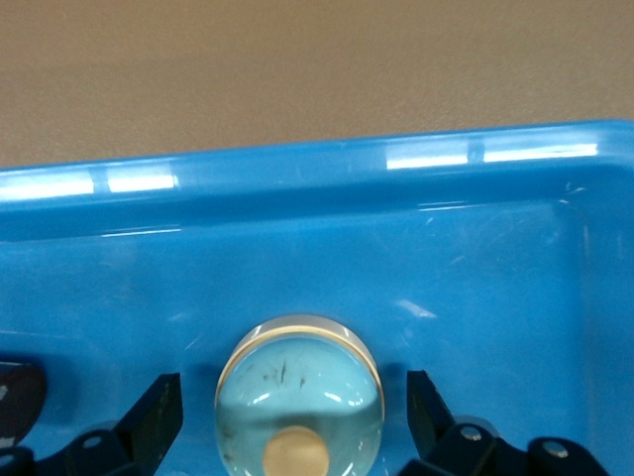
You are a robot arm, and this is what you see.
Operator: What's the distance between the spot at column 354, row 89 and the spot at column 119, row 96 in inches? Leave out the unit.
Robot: 3.7
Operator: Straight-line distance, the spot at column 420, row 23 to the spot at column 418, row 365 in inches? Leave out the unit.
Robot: 5.4
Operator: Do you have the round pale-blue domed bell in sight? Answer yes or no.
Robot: yes
